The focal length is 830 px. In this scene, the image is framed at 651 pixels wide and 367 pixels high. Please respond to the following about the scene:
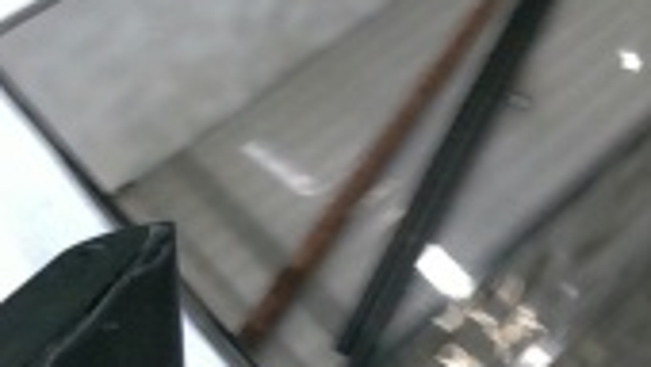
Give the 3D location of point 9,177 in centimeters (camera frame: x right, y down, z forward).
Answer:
(-11.2, -0.2, 31.5)

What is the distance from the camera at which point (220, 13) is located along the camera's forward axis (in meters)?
0.284

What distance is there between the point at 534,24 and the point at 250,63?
0.104 m

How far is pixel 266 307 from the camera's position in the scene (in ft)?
0.835

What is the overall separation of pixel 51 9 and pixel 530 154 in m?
0.151

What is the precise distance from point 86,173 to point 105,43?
78 millimetres

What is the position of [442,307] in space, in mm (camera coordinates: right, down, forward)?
(22, 23, 154)

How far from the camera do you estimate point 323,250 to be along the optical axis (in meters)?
0.263

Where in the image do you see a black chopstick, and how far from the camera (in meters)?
[461, 128], 0.276 meters

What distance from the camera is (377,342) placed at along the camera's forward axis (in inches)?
9.35

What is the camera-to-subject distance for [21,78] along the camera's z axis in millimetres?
252

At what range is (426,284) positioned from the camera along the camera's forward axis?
246 mm

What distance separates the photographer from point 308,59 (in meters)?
0.317

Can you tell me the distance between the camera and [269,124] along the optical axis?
302 mm

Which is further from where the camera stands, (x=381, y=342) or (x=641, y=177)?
(x=381, y=342)

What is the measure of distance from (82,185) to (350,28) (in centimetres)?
15.2

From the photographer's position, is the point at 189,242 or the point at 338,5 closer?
the point at 189,242
